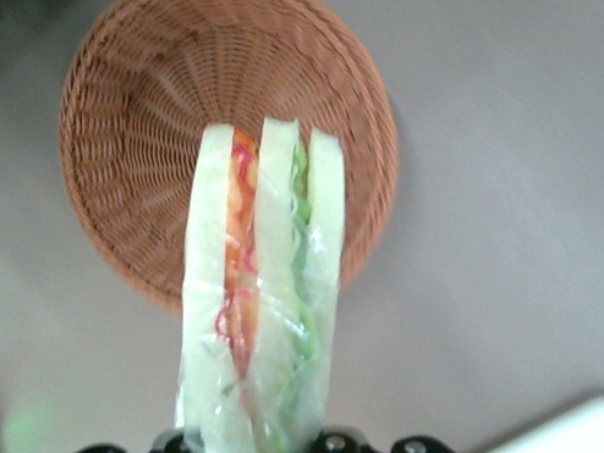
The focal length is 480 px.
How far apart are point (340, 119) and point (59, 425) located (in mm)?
504

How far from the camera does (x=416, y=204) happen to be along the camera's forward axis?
0.424 metres

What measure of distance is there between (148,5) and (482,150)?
0.296 metres

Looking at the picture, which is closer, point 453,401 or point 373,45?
point 373,45

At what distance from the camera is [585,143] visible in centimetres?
38.5

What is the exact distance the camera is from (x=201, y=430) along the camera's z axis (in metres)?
0.112

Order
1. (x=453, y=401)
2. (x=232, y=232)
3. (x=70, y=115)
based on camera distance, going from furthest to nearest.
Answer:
(x=453, y=401) > (x=70, y=115) > (x=232, y=232)

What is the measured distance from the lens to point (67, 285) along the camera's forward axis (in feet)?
1.711

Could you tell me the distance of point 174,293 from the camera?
442 mm

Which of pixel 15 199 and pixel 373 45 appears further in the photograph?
pixel 15 199

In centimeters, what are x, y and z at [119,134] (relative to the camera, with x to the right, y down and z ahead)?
(-17.0, -8.5, 44.7)

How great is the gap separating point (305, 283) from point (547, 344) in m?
0.387

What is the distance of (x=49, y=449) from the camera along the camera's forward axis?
0.588m

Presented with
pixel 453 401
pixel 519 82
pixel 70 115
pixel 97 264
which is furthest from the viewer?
pixel 97 264

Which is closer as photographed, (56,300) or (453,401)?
(453,401)

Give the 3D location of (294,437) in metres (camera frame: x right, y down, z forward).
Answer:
(-0.002, 0.052, 0.113)

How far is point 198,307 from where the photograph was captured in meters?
0.126

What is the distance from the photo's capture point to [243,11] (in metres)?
0.385

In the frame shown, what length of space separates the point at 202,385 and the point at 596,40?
399mm

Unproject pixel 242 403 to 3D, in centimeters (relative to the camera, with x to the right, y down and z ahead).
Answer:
(-1.5, 4.4, 11.6)

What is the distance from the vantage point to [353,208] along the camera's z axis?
40.3 centimetres

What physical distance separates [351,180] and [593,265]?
22.3cm

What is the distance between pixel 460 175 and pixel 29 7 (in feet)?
1.391
